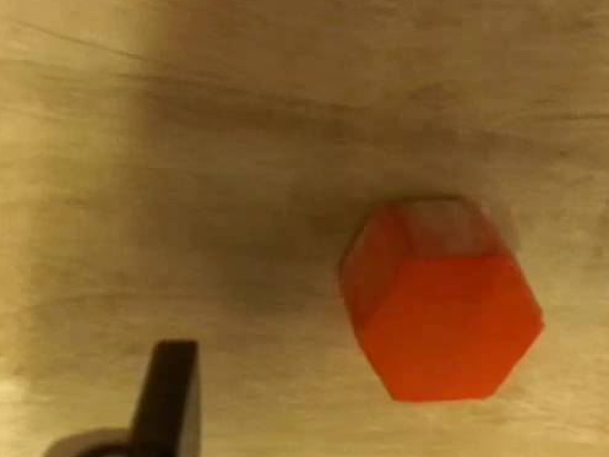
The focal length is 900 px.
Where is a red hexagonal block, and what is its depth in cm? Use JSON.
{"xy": [435, 290], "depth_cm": 17.5}
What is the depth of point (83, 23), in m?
0.174
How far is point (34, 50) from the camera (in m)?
0.176
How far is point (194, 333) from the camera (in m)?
0.209
